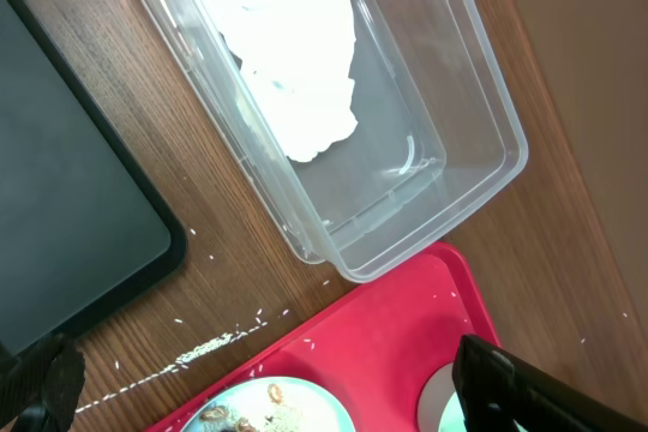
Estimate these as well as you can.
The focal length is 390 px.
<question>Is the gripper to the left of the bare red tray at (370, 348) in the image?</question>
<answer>yes</answer>
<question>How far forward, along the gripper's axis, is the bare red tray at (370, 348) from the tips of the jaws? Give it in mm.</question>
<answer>221</answer>
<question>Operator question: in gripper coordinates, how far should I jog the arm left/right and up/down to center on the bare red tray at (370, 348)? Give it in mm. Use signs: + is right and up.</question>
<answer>103, -217</answer>
